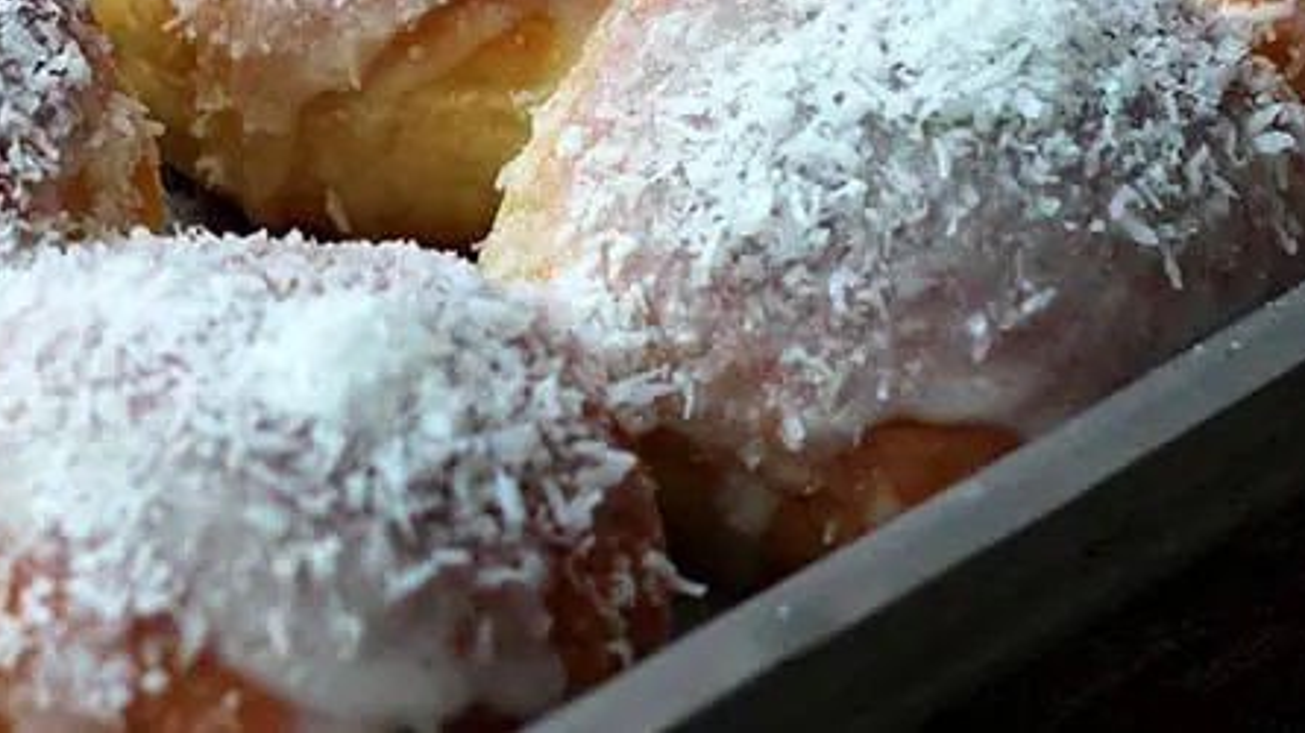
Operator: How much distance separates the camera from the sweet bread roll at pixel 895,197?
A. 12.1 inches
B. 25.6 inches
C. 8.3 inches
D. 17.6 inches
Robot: D
